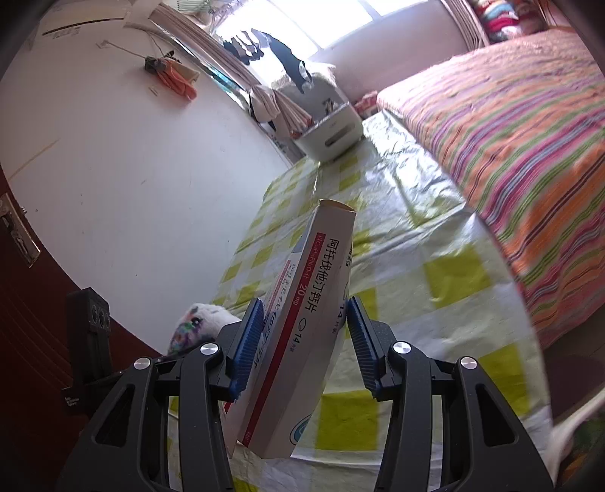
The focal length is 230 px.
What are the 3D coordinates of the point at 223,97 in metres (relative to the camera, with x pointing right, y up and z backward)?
(-0.559, 1.035, -1.283)

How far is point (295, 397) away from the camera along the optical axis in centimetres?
8.4

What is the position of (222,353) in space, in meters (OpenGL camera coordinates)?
(-0.029, -0.037, -0.072)

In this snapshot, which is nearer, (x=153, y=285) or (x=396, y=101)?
(x=153, y=285)

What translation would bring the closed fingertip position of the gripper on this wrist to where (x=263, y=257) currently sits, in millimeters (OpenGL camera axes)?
(-91, 15, -375)

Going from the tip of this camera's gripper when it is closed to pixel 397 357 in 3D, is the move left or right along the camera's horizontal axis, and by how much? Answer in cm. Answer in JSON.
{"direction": "right", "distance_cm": 3.1}

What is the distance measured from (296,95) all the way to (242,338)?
2.046 metres

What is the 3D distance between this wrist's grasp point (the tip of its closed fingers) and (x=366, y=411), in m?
0.108

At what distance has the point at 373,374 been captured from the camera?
6.8cm

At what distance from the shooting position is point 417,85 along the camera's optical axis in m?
0.730

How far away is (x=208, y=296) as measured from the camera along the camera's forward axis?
2.434ft

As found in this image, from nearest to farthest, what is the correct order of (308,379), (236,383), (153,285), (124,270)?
(236,383) < (308,379) < (124,270) < (153,285)

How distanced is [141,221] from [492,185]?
2.898 feet

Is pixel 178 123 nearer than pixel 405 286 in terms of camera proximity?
No

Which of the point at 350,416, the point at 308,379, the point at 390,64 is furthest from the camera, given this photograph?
the point at 390,64

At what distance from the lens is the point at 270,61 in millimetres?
1567

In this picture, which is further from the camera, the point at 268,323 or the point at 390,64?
the point at 390,64

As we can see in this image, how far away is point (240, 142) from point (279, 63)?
3.501ft

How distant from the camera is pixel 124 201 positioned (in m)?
0.589

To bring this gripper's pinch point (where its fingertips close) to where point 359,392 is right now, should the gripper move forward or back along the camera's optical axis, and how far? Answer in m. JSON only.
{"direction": "forward", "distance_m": 0.037}

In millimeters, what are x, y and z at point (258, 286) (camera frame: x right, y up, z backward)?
(-85, -72, -425)

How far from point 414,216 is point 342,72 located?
8.141ft

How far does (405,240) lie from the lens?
0.850ft

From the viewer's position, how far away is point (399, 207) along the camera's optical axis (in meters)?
0.309

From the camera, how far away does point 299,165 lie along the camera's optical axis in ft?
3.070

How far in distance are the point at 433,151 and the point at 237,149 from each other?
3.564ft

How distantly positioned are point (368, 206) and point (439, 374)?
0.327 metres
